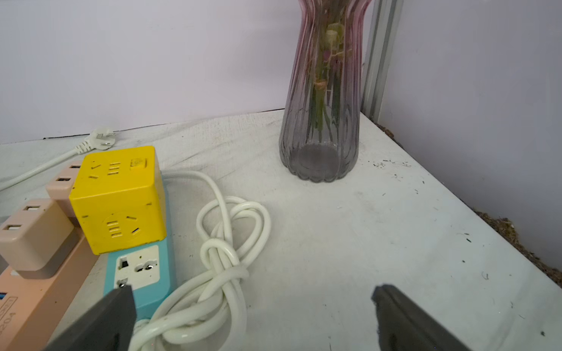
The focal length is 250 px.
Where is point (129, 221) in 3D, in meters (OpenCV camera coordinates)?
(-0.124, 0.035, 0.196)

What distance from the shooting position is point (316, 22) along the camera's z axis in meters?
0.24

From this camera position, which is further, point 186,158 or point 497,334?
point 186,158

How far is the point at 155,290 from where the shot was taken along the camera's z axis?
185 mm

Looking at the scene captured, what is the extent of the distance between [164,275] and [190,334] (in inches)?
1.79

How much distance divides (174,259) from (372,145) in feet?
1.03

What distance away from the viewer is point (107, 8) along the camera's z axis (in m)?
0.33

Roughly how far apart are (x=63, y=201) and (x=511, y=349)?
1.162 feet

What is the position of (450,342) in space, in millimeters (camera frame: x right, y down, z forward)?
(43, 41, 76)

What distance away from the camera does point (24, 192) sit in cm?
30.1

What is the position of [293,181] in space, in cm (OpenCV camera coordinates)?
(1.4, 0.6, 33.7)

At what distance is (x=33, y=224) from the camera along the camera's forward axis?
169mm

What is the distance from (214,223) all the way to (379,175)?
0.719 feet

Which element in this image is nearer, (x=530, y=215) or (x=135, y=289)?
(x=135, y=289)

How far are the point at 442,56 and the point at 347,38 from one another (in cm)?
17.4

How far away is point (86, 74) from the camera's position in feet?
1.19

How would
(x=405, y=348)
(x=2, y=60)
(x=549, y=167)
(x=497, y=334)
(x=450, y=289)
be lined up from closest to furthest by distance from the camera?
(x=405, y=348)
(x=497, y=334)
(x=450, y=289)
(x=549, y=167)
(x=2, y=60)

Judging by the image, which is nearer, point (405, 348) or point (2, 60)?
point (405, 348)

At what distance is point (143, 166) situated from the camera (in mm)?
202

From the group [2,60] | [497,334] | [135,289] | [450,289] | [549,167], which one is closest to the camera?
[135,289]

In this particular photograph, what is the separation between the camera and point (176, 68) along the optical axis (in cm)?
39.7

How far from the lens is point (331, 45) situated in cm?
25.3

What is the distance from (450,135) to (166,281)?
0.37m
